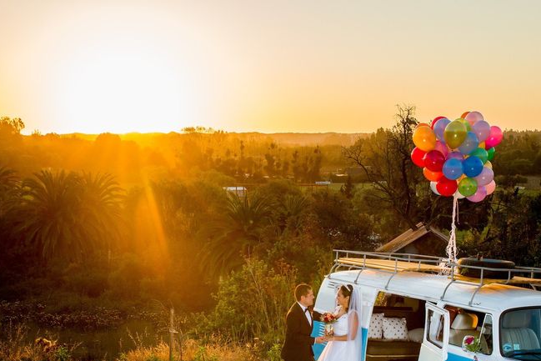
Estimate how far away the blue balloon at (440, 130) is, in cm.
1077.3
